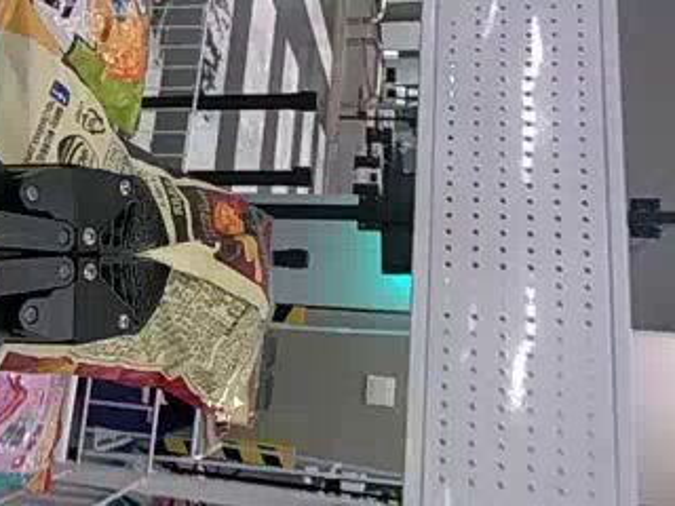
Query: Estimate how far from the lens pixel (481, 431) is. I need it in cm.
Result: About 40.6 centimeters
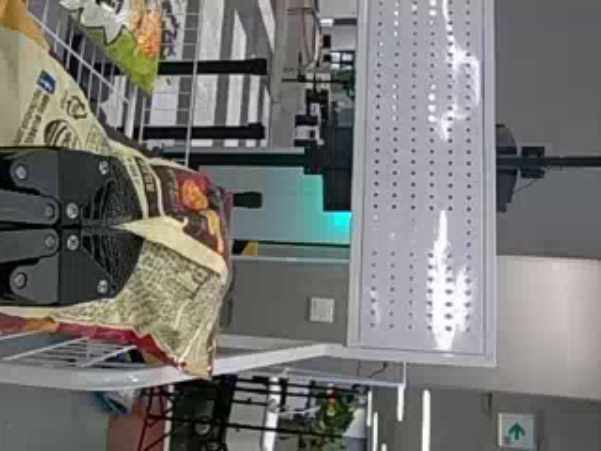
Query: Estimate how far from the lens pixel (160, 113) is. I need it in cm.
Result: About 270.5 centimeters
